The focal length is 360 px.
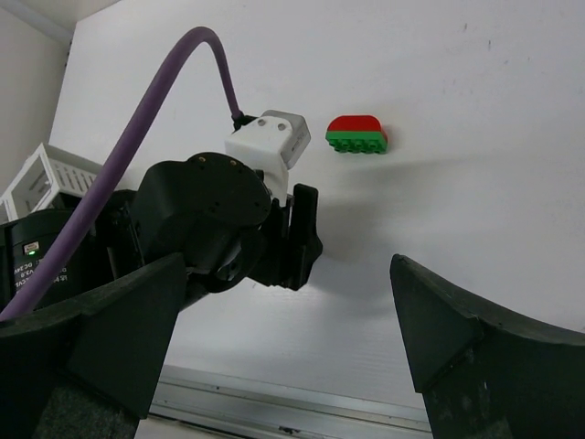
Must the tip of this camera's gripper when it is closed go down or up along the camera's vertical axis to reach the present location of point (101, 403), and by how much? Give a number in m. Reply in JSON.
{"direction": "down", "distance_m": 0.027}

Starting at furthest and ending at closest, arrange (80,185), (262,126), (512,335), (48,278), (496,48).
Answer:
(80,185) → (496,48) → (262,126) → (48,278) → (512,335)

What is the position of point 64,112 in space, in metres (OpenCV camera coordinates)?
(-0.503, -0.221, 0.755)

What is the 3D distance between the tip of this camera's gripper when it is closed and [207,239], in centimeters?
6.7

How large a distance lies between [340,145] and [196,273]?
0.814 ft

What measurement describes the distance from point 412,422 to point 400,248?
167 millimetres

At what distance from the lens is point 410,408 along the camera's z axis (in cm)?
33.9

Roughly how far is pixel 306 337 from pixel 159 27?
61.9cm

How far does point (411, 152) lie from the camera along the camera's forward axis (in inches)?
15.45

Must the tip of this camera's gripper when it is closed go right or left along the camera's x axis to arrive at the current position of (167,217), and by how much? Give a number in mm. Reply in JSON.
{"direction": "left", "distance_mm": 60}

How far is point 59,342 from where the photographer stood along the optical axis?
0.240ft

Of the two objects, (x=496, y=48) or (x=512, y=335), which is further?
(x=496, y=48)

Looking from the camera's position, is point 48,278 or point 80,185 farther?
point 80,185

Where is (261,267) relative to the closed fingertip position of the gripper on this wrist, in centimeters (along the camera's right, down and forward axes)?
(-2.9, 2.6, 17.2)

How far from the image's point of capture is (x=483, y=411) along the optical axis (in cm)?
7.4

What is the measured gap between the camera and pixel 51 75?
0.82 meters

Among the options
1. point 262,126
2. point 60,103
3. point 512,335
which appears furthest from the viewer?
point 60,103

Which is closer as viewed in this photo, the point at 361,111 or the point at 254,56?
the point at 361,111

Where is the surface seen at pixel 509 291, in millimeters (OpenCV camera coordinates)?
(189, 67, 322)

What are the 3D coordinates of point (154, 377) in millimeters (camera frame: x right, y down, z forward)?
(-49, 53, 119)

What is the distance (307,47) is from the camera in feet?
1.62

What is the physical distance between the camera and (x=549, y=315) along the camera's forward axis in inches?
11.98

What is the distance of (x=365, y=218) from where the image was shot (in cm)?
39.9

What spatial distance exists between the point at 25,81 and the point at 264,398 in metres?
0.84

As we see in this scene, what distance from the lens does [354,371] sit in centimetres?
36.8

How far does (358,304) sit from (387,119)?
212 mm

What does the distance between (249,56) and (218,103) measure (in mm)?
85
